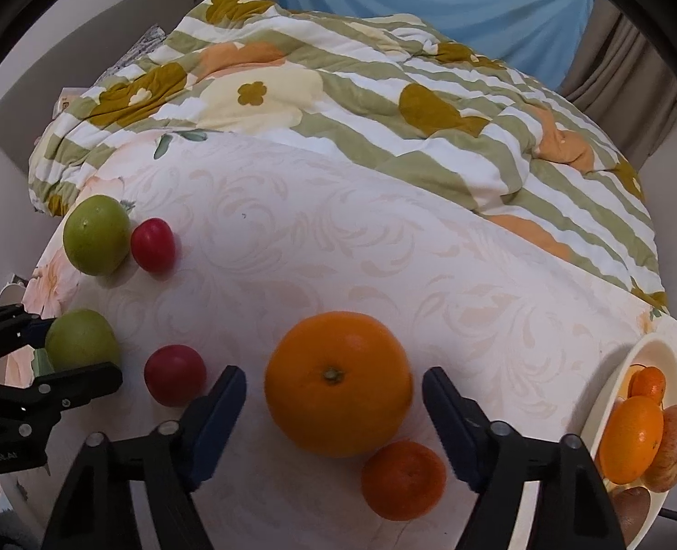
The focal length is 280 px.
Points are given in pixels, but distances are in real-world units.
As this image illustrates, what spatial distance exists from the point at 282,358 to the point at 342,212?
9.9 cm

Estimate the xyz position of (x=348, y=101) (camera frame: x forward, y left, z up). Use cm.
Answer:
(47.1, -2.1, 34.0)

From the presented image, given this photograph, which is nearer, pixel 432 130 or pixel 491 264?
pixel 491 264

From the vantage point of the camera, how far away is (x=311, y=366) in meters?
0.088

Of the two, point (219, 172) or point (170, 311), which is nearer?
point (170, 311)

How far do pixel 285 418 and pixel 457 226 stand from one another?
0.144m

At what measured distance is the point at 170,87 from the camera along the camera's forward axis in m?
0.563

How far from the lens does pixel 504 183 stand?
1.167ft

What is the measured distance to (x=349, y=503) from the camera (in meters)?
0.103

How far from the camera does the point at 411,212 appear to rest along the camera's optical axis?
0.166m

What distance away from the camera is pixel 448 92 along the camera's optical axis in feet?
1.727

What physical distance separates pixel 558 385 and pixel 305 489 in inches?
6.19

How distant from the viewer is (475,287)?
0.481 feet

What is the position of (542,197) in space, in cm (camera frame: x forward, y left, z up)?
(41.9, -39.0, 15.7)

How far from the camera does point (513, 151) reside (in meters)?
0.380

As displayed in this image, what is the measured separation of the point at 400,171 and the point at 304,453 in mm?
344

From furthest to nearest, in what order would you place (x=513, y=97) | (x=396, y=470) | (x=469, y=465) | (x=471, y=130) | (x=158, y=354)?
(x=513, y=97) → (x=471, y=130) → (x=158, y=354) → (x=396, y=470) → (x=469, y=465)
